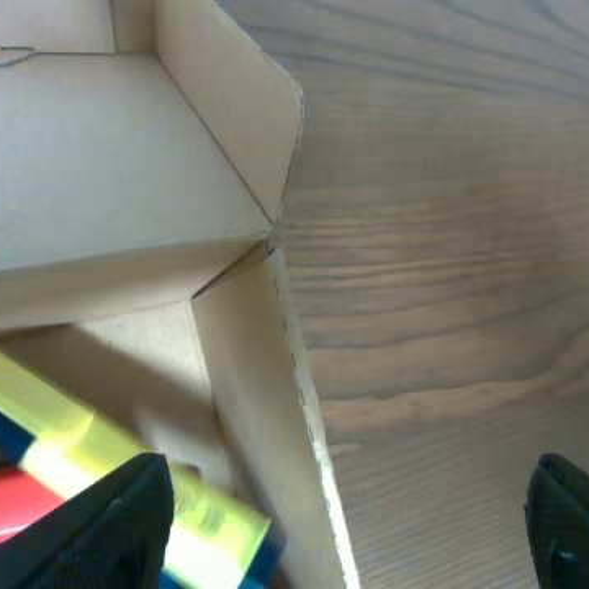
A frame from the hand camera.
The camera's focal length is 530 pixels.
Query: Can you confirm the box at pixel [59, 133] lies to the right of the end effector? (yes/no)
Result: No.
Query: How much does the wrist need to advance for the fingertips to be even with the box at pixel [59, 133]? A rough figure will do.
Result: 9 centimeters.
